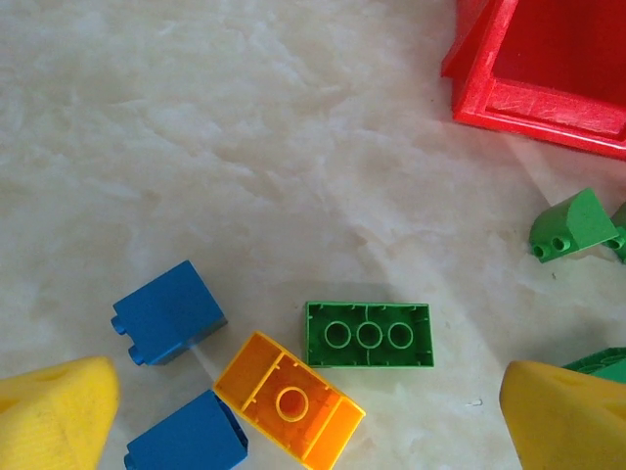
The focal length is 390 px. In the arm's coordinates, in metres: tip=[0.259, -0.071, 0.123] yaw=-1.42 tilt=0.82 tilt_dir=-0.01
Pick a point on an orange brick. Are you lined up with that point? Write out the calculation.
Orange brick: at (290, 409)
Spot straight below the gripper: (281, 378)
Offset right in the image ≈ 0.004 m
Offset up in the image ≈ -0.012 m
Image right, in the arm's axes = (cos(yaw), sin(yaw)) = (cos(-1.42), sin(-1.42)) = (0.150, -0.989)
Image up, in the arm's axes = (-sin(yaw), cos(yaw)) = (0.989, 0.150)
Move = offset right * image right + offset up * image up = 0.004 * (0.150, -0.989) + (-0.012) * (0.989, 0.150) = (-0.011, -0.006) m
New position = tip + move = (0.259, -0.071) + (-0.011, -0.006) = (0.248, -0.077) m
Length of the move = sqrt((-0.011)^2 + (-0.006)^2) = 0.013 m
Lined up (within 0.02 m)? 0.013 < 0.02, so yes
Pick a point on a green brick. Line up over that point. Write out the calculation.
Green brick: at (367, 335)
Spot straight below the gripper: (281, 378)
Offset right in the image ≈ 0.046 m
Offset up in the image ≈ 0.021 m
Image right, in the arm's axes = (cos(yaw), sin(yaw)) = (cos(-1.42), sin(-1.42)) = (0.150, -0.989)
Image up, in the arm's axes = (-sin(yaw), cos(yaw)) = (0.989, 0.150)
Move = offset right * image right + offset up * image up = 0.046 * (0.150, -0.989) + 0.021 * (0.989, 0.150) = (0.028, -0.042) m
New position = tip + move = (0.259, -0.071) + (0.028, -0.042) = (0.287, -0.113) m
Length of the move = sqrt(0.028^2 + (-0.042)^2) = 0.050 m
Already lined up (within 0.02 m)? 0.050 >= 0.02, so no
